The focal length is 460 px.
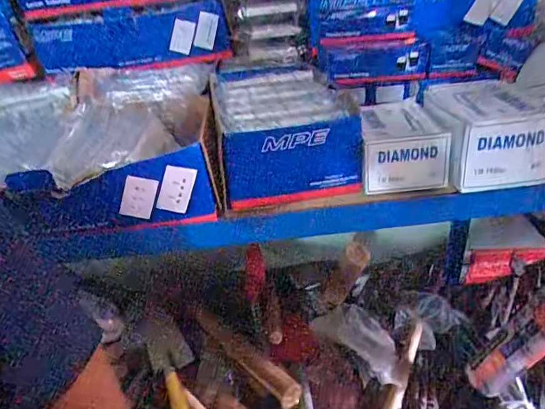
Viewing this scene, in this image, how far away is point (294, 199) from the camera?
0.474 metres

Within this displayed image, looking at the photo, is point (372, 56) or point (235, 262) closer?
point (372, 56)

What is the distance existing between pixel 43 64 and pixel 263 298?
533mm

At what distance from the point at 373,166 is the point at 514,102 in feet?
0.539

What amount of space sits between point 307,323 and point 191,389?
0.788 ft

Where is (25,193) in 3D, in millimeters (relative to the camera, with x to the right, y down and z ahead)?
(-219, -10, 405)

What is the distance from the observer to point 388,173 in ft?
1.525

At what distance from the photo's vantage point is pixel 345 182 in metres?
0.477

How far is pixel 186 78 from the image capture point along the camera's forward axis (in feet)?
2.020

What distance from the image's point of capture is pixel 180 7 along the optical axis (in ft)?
2.060

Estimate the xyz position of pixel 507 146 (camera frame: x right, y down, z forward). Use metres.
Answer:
(0.226, -0.056, 0.439)

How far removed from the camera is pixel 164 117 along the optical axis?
527mm

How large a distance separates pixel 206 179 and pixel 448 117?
0.884ft

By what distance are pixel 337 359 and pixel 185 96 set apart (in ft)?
1.696

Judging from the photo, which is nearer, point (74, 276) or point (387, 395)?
point (74, 276)

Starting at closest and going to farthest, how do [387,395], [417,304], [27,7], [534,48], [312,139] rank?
[312,139]
[534,48]
[27,7]
[387,395]
[417,304]

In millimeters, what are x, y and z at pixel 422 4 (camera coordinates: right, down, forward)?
(211, -282, 644)

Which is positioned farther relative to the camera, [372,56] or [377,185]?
[372,56]

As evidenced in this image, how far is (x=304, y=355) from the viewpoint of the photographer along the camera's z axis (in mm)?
818

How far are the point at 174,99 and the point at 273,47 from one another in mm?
187

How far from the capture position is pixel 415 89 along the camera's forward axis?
57.5 cm

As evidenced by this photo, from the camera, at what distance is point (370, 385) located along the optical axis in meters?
0.766

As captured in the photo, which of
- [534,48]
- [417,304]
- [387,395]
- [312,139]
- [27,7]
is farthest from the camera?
[417,304]
